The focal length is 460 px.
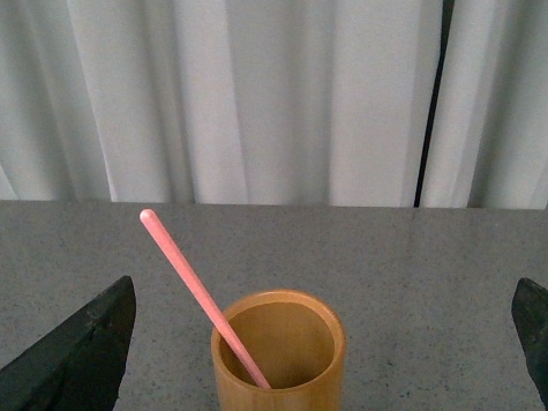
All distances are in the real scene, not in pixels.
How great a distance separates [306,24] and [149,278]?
0.353 meters

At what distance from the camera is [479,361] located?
41.9cm

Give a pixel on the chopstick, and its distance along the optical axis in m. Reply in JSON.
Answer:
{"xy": [197, 292], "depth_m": 0.266}

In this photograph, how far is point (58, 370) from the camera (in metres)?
0.073

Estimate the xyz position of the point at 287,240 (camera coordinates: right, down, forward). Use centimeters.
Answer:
(1.7, 4.4, 58.3)

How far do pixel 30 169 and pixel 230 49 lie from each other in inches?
13.87

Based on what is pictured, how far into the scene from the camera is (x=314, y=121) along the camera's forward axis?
24.45 inches

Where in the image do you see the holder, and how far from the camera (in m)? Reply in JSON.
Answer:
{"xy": [279, 378], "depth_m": 0.350}

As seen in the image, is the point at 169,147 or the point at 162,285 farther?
the point at 169,147

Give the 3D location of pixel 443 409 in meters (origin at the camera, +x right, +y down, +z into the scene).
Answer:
(0.139, 0.167, 0.381)

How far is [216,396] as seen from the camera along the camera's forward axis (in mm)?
395

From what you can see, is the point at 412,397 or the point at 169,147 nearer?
the point at 412,397

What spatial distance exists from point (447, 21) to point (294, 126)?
228 mm

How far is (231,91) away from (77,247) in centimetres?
27.3

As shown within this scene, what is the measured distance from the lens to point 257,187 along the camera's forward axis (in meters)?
0.646

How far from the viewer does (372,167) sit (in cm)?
61.8

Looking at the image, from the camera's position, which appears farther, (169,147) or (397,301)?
(169,147)

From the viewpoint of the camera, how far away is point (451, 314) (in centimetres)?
47.1

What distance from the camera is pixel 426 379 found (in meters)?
0.406
